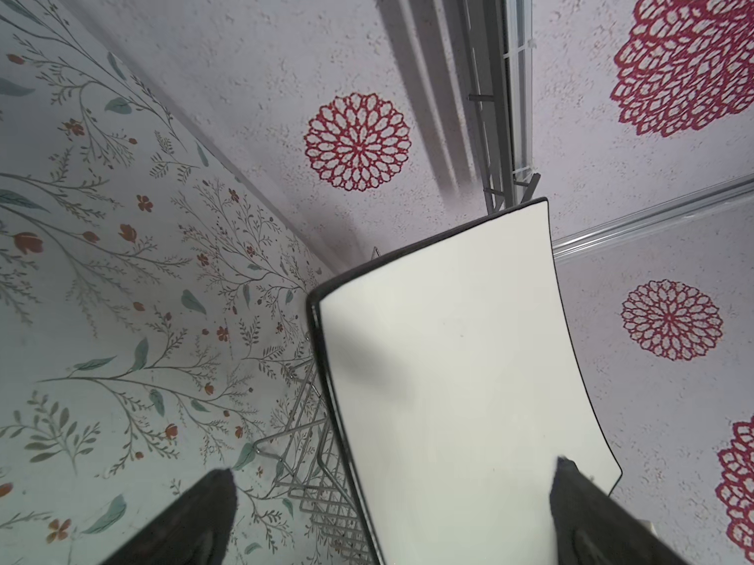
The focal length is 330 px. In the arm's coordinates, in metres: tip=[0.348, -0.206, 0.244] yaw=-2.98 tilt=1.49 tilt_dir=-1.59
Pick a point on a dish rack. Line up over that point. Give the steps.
Dish rack: at (310, 468)
Where the gripper would land: left of the image
Gap right in the image ≈ 0.272 m
Gap up in the image ≈ 0.179 m
Image right, in the arm's axes = (cos(yaw), sin(yaw)) = (cos(-2.98), sin(-2.98)) = (-0.987, -0.161)
Image up, in the arm's axes = (-sin(yaw), cos(yaw)) = (0.161, -0.987)
Move = gap right × image right + gap up × image up = 0.272 × (-0.987, -0.161) + 0.179 × (0.161, -0.987) = (-0.240, -0.220) m
Target = tip + move = (0.348, -0.206) + (-0.240, -0.220) = (0.108, -0.426) m
Length of the move = √((-0.240)² + (-0.220)²) = 0.326 m
Lined up to begin with (within 0.02 m)? 0.326 ≥ 0.02, so no
